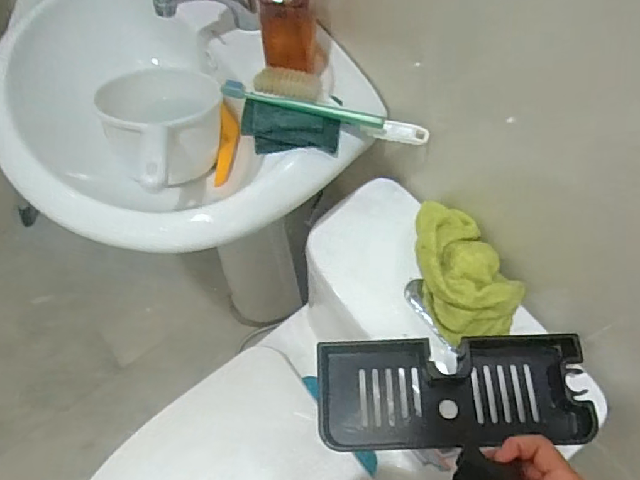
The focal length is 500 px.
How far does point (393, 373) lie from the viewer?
57.6 centimetres

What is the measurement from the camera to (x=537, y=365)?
572 millimetres

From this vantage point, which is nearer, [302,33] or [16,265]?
[302,33]

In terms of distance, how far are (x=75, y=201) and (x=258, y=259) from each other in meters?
0.543

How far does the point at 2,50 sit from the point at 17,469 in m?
0.992

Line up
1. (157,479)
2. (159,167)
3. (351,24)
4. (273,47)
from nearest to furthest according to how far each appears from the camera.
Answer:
1. (159,167)
2. (273,47)
3. (351,24)
4. (157,479)

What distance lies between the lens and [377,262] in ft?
2.083

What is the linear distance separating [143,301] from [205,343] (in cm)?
24.5

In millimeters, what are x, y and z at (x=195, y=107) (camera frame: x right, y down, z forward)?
(-170, -180, 680)

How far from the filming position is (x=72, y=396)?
4.274 feet

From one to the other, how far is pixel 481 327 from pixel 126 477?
0.580 meters

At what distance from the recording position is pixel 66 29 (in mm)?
650

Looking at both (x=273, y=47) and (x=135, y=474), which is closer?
(x=273, y=47)

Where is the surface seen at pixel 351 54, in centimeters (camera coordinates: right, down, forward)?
(3.8, -22.9, 61.8)

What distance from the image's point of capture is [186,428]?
790 millimetres

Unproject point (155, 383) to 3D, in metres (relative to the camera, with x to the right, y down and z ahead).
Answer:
(-0.402, 0.351, 1.223)

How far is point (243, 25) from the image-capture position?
2.131 feet

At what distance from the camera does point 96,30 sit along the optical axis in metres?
0.665

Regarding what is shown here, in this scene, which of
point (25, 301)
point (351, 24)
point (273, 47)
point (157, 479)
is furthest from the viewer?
point (25, 301)

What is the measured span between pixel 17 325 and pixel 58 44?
96.1 cm

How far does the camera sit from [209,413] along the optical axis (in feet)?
2.613

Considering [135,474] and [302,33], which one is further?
[135,474]

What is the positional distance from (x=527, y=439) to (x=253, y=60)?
53.4cm
